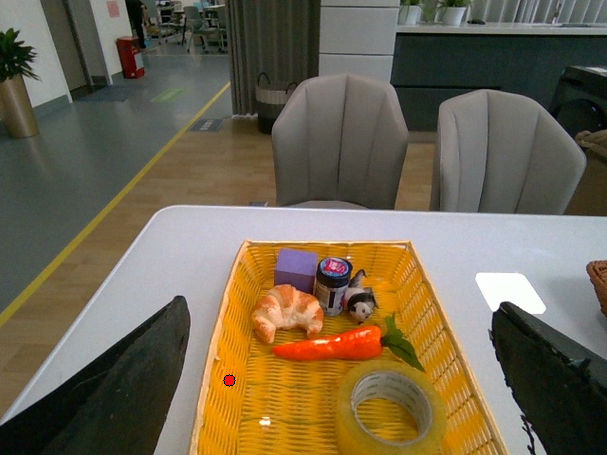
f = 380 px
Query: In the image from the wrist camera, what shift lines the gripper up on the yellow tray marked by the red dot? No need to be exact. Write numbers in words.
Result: Left by nine centimetres; down by twenty-eight centimetres.
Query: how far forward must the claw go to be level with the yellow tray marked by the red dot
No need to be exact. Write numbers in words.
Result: Twenty centimetres.
